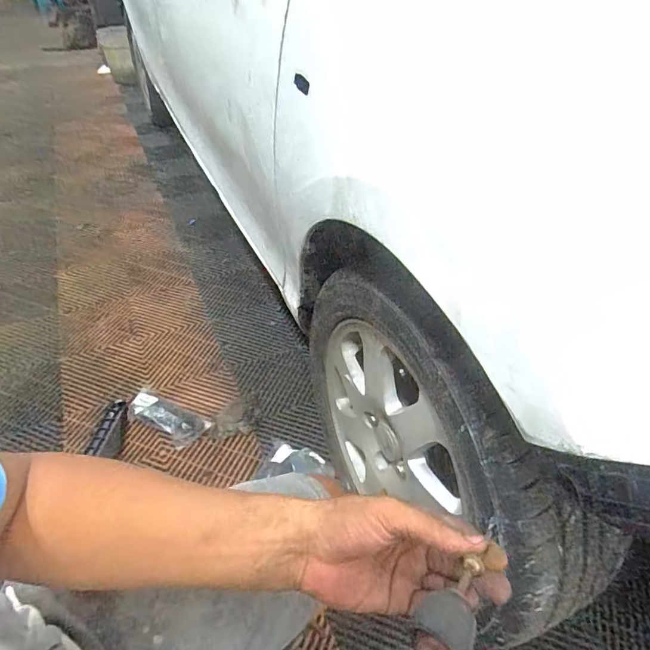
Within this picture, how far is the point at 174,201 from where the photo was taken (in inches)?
72.49

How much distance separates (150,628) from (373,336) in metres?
0.424

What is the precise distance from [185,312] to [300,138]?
0.639 metres

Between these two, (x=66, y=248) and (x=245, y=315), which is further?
(x=66, y=248)

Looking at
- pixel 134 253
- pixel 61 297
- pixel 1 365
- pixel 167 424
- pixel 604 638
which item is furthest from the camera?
pixel 134 253

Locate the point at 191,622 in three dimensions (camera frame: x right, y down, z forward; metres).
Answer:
(-0.138, 0.307, 0.464)

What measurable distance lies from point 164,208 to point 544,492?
173.0 centimetres

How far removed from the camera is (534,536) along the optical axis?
45.2 cm

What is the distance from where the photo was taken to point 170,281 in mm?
1432

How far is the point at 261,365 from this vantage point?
120.2 cm

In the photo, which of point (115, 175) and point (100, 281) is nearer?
point (100, 281)

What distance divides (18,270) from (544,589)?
5.326 feet

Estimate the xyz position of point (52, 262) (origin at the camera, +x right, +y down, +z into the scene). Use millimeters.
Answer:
(-906, -207, 1498)

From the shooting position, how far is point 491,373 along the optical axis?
371mm

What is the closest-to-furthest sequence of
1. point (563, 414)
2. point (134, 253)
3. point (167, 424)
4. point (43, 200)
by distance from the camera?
point (563, 414), point (167, 424), point (134, 253), point (43, 200)

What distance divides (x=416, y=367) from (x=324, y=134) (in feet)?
2.051

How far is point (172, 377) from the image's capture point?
1166mm

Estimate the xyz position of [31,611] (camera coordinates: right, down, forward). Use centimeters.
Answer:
(-27.3, 26.7, 42.0)

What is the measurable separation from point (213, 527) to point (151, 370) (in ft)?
2.995

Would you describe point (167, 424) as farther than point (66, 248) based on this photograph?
No

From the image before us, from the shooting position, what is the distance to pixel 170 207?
5.948ft

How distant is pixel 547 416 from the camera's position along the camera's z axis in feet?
1.105

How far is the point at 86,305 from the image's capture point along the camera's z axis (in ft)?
4.380
